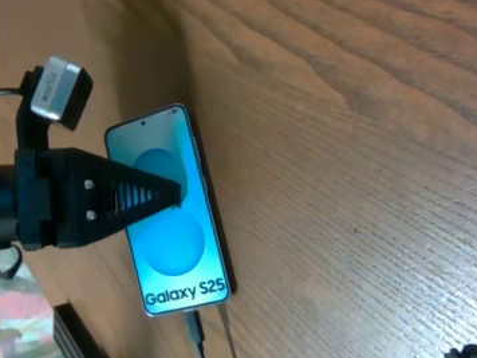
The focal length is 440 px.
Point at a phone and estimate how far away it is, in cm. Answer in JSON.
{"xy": [174, 243], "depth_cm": 32.0}
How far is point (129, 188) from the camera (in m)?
0.304
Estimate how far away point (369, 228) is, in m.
0.218
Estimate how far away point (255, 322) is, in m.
0.300
